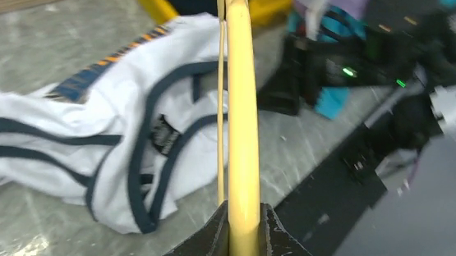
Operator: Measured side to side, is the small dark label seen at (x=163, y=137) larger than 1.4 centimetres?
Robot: Yep.
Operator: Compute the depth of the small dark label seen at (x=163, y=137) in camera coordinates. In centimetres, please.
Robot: About 38.8 centimetres.
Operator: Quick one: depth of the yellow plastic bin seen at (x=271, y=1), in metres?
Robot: About 0.602 metres.
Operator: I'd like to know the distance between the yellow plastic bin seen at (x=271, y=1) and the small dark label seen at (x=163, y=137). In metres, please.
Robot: About 0.378 metres.
